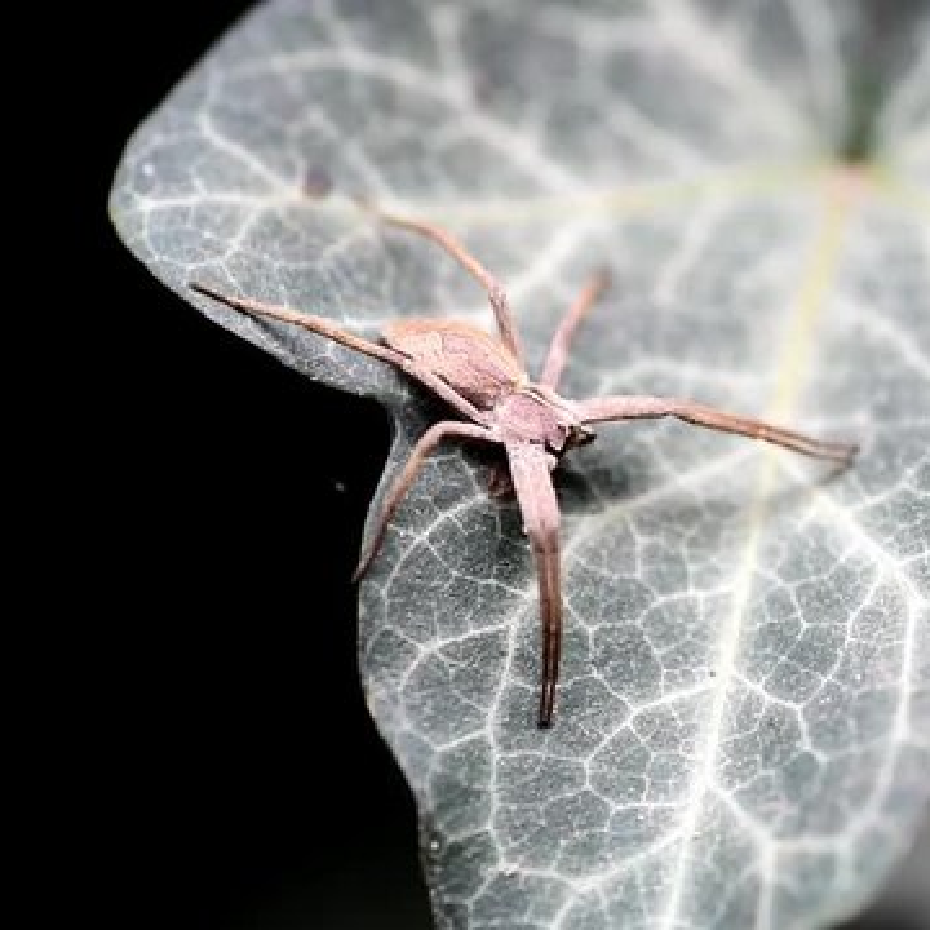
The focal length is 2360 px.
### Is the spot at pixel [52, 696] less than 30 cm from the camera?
Yes.

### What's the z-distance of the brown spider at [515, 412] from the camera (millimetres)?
104 mm.

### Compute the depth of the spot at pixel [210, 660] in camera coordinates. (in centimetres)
12.3 cm.

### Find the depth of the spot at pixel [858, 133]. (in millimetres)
123 mm.

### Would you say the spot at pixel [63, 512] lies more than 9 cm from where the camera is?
Yes.

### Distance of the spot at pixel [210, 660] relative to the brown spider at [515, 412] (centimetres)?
2.9 cm.

